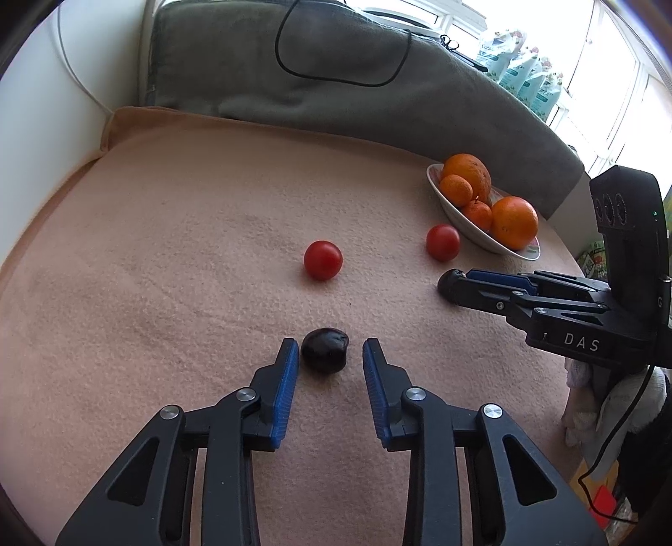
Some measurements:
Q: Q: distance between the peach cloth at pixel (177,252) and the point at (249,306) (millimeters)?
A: 64 millimetres
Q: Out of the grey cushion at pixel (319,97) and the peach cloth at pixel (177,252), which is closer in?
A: the peach cloth
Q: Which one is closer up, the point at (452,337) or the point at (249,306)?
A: the point at (249,306)
